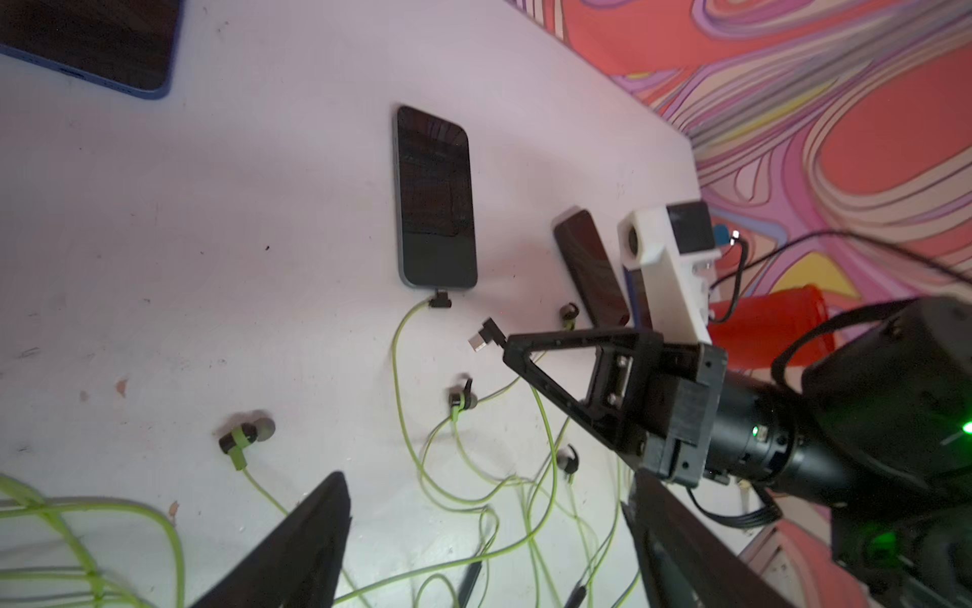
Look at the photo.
Aligning with the blue-edged phone at (106, 43). Lateral correction? Vertical correction? A rough figure will do.
Answer:
left by 0.20 m / up by 0.12 m
Tell me whether the jaws would still fall short of the blue-edged phone at (106, 43) once pushed 0.084 m along their axis.
Answer:
yes
